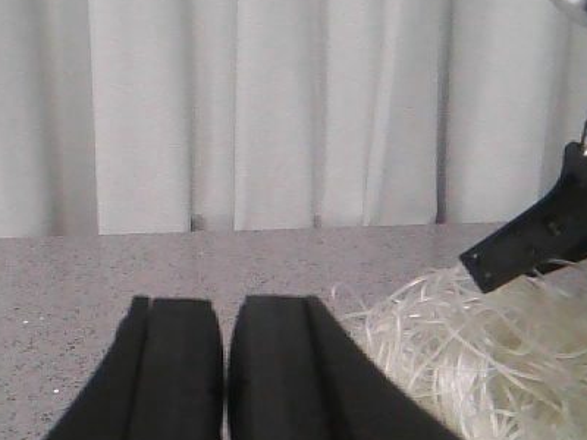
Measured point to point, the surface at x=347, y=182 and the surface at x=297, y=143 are 6.8 centimetres apart.
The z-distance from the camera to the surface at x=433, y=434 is 7.8 centimetres.
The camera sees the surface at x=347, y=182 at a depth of 75.5 centimetres.
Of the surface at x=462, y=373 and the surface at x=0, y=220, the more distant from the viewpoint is the surface at x=0, y=220.
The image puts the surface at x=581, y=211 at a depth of 30.1 centimetres.
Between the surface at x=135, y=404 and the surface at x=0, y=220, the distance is 69.7 centimetres.
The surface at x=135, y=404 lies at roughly 8.5 centimetres from the camera.
